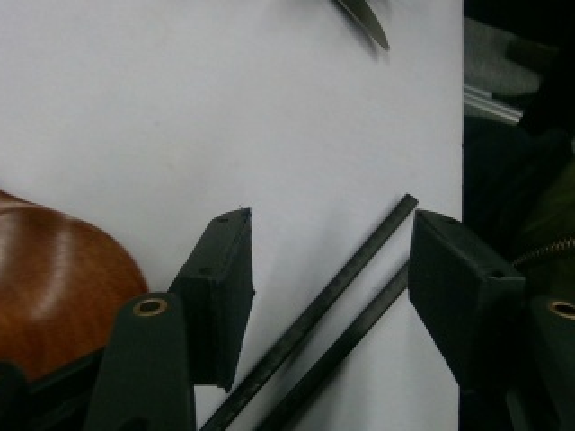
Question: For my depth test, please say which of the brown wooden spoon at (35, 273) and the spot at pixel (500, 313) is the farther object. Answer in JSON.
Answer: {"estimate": "brown wooden spoon at (35, 273)"}

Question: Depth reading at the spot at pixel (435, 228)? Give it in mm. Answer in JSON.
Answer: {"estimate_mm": 87}

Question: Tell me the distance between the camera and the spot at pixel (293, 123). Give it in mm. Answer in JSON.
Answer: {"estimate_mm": 171}

